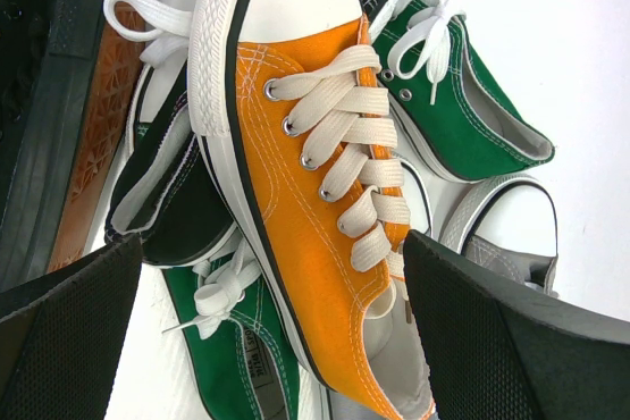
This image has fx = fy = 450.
Listing the black shoe at 23,228 and the green shoe at 462,122 by position from left to right, someone accidentally reversed the order. Which ended up first, the green shoe at 462,122 or the black shoe at 23,228? the green shoe
Which side of the green shoe at 462,122, left or right in the image, would need padding to protect it from a sideways knock against the black shoe at 23,228? left
